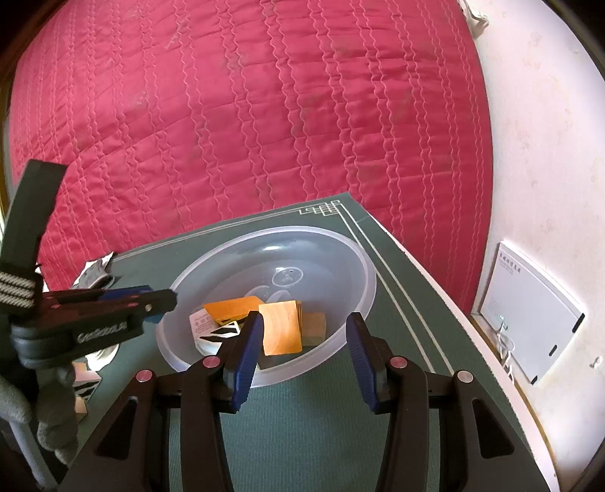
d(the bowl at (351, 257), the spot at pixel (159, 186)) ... 46.4 centimetres.
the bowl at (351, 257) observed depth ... 23.8 centimetres.
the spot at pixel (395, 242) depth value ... 29.5 centimetres.
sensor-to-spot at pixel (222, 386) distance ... 6.8 centimetres.
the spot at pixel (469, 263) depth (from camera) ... 63.1 centimetres.
